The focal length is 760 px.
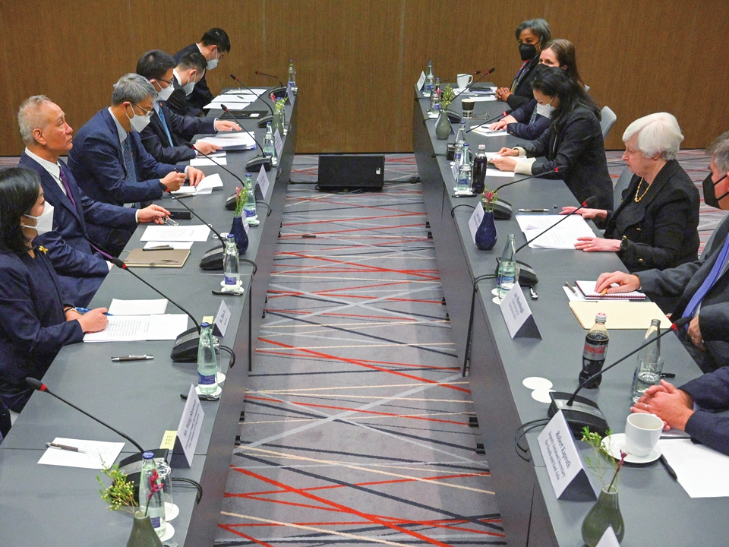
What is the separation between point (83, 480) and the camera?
6.55ft

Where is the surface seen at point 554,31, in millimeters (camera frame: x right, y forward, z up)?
(1835, 7277, 2333)

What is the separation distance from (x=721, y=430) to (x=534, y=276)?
1.15 metres

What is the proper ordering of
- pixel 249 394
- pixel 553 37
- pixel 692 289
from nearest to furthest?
pixel 692 289
pixel 249 394
pixel 553 37

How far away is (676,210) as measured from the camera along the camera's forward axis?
3.40 meters

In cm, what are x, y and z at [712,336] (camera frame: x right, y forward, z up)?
(128, 276, -23)

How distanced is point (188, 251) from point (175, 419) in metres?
1.32

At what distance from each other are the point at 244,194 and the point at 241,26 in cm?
406

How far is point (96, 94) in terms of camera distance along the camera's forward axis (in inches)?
288

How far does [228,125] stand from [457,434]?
288 cm

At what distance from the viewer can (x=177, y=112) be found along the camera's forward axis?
18.1 ft

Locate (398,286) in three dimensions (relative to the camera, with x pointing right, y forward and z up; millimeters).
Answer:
(219, 4897, -81)

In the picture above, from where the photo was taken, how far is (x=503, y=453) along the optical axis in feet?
8.79

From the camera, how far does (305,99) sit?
24.5 ft

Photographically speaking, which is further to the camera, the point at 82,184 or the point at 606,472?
the point at 82,184

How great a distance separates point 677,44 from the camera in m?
7.44

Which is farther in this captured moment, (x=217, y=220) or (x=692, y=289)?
(x=217, y=220)

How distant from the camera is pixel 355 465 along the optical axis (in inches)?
128

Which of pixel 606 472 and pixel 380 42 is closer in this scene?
pixel 606 472

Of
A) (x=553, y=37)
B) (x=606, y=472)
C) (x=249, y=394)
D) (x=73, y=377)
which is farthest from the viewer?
(x=553, y=37)

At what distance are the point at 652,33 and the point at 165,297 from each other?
6313 mm

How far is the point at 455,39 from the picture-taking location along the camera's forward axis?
728 centimetres

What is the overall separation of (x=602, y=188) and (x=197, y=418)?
313cm
